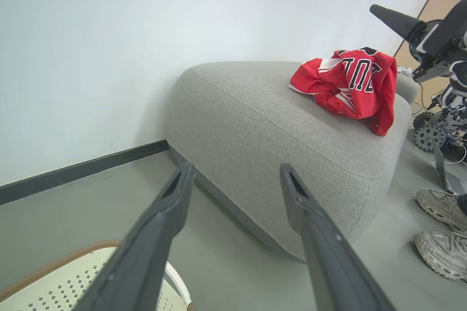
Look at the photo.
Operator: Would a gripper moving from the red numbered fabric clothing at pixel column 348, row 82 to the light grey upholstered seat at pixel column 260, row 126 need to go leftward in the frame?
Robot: yes
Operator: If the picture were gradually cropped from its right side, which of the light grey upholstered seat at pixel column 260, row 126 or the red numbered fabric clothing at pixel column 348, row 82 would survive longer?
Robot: the light grey upholstered seat
